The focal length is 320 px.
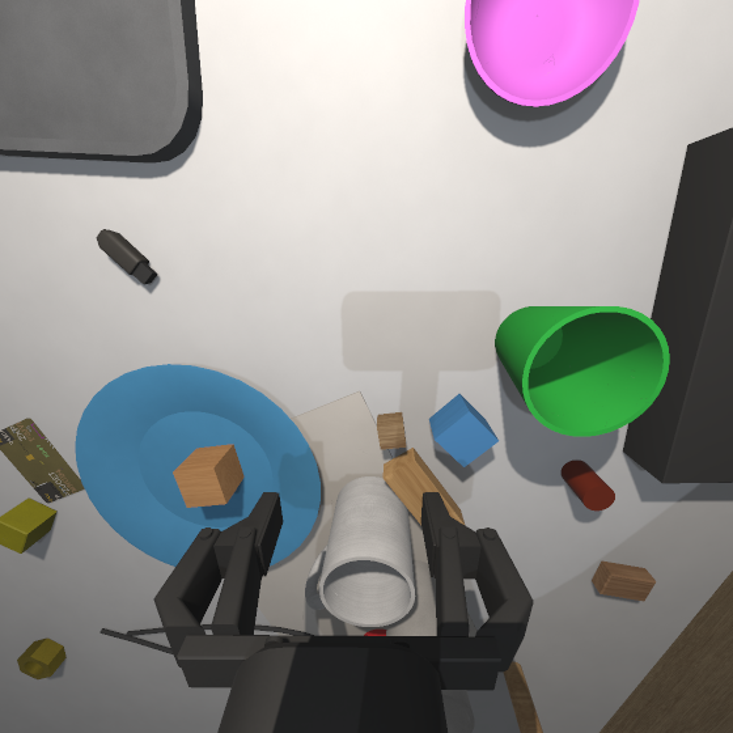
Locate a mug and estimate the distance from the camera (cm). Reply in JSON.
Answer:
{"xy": [365, 537], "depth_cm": 23.3}

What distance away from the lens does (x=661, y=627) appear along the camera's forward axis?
0.339 metres

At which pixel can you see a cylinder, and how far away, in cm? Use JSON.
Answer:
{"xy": [588, 484], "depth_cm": 25.6}

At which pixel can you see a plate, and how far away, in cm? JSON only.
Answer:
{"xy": [170, 428], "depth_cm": 29.1}

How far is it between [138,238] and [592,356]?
1.120ft

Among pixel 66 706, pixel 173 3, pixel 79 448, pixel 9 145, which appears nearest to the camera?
pixel 173 3

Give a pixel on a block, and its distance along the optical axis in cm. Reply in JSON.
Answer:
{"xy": [462, 431], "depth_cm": 24.3}

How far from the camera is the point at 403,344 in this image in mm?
260

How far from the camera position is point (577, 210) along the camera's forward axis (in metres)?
0.223

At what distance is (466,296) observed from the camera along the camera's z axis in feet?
0.805

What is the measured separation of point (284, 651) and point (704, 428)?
11.46 inches

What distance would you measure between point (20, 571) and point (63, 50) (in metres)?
0.510

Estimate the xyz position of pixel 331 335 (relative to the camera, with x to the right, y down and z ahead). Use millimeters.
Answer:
(-28, -25, 261)

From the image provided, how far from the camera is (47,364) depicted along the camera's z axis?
28.4cm

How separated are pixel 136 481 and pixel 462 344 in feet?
1.077

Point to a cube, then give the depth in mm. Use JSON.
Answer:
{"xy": [390, 431], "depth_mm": 259}

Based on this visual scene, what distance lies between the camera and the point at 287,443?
27.8 cm

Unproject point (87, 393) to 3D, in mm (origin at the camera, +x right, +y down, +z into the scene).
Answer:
(-253, 24, 291)

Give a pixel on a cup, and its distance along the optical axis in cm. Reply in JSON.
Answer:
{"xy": [584, 365], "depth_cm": 22.3}

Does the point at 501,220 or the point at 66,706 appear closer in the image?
the point at 501,220

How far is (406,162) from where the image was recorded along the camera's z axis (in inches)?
8.67

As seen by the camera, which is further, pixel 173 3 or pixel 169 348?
pixel 169 348

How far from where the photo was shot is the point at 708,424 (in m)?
0.220
